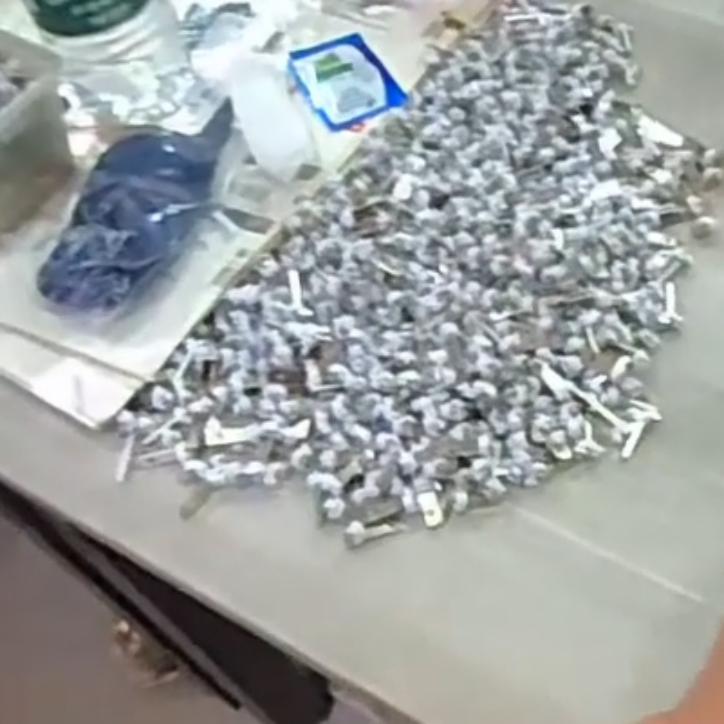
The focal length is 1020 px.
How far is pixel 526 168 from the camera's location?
0.49 metres

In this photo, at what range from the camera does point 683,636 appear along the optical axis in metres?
0.36

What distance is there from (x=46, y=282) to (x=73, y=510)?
10.8 centimetres

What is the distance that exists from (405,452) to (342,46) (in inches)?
10.26

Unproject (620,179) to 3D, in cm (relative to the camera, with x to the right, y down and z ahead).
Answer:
(12.6, -8.9, 48.0)

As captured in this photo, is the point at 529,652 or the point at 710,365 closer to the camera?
the point at 529,652

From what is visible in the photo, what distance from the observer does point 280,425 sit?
1.438 feet

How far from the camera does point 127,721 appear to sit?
1.33 m

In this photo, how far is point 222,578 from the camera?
0.41m

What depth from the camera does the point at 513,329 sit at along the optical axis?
42.9 centimetres

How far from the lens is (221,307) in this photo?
1.571ft

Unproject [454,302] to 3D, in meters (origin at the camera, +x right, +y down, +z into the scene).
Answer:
(0.041, -0.026, 0.441)

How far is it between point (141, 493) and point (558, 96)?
277 mm

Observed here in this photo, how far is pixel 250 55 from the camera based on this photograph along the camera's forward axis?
0.57 metres

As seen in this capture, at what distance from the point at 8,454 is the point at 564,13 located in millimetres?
362

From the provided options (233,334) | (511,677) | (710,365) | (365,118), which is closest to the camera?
(511,677)

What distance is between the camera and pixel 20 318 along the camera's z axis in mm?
497

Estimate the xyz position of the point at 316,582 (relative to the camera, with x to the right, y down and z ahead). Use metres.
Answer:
(-0.016, 0.085, 0.407)

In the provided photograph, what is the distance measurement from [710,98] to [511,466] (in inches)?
9.47

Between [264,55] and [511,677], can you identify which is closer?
[511,677]

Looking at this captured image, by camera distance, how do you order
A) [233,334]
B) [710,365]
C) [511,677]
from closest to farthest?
1. [511,677]
2. [710,365]
3. [233,334]

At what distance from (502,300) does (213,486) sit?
0.14m

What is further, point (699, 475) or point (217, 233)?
point (217, 233)
